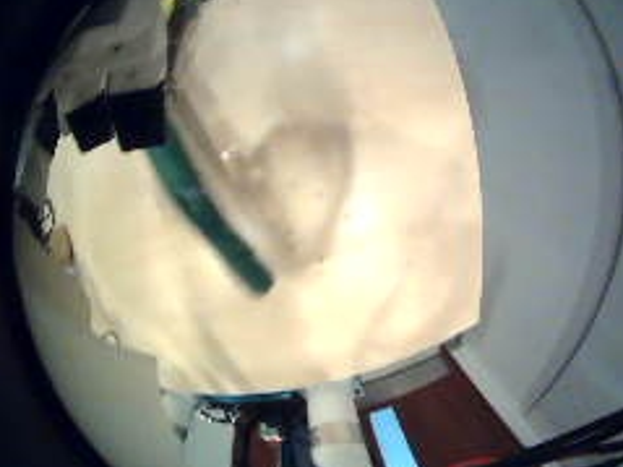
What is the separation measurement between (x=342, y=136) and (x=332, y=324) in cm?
26.3

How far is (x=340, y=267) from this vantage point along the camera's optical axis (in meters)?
0.258

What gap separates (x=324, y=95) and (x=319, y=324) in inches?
12.22

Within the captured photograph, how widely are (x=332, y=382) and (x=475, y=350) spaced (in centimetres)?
132.9

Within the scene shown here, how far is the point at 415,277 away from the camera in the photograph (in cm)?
26.1

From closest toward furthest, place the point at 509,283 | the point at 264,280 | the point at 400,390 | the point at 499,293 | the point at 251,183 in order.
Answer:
the point at 264,280, the point at 251,183, the point at 509,283, the point at 499,293, the point at 400,390

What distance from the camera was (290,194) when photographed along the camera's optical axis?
0.763 ft

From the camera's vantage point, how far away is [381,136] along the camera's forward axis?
20.7 centimetres

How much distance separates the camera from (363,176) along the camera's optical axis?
22.2 centimetres

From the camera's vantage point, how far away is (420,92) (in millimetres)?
185

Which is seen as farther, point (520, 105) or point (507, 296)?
point (507, 296)

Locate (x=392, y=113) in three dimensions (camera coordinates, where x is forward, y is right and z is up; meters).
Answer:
(0.197, 0.092, 0.147)

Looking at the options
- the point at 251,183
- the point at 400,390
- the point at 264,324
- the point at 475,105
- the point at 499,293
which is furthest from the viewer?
the point at 400,390

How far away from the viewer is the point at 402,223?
23.7cm

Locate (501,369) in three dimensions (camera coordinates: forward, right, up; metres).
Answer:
(0.666, 1.063, -0.886)

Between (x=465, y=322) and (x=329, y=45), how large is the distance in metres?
0.516

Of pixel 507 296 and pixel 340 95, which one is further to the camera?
pixel 507 296

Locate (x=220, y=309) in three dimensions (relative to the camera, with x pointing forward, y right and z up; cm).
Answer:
(28.5, -14.2, -11.3)

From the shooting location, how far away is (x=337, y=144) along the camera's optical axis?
0.700 ft

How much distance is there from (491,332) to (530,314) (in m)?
0.380

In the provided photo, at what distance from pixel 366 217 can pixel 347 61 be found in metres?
0.198

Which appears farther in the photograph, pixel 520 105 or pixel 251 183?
pixel 520 105

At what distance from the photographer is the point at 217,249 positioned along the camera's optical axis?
0.162 m
